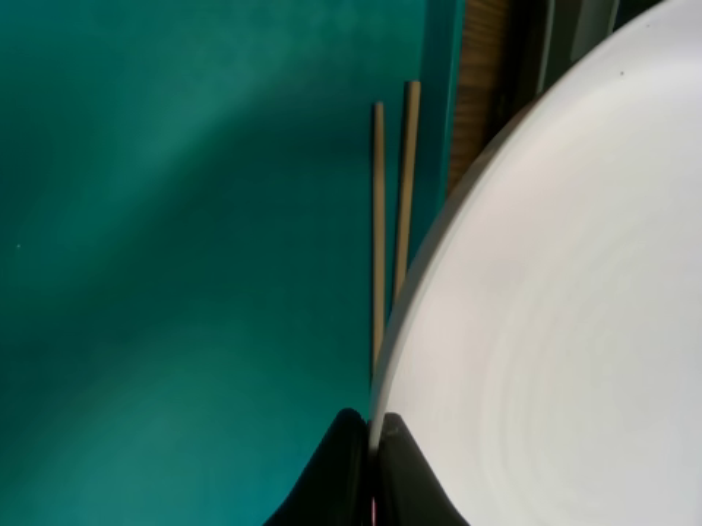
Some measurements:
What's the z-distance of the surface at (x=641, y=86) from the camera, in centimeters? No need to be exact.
approx. 11 cm
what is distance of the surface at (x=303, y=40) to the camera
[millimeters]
approx. 232 mm
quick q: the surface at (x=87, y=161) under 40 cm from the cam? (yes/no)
yes
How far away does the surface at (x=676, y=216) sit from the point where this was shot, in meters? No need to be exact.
approx. 0.13 m
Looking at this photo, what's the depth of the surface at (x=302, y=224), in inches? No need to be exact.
approx. 10 in
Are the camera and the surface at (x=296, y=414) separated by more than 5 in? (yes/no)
yes
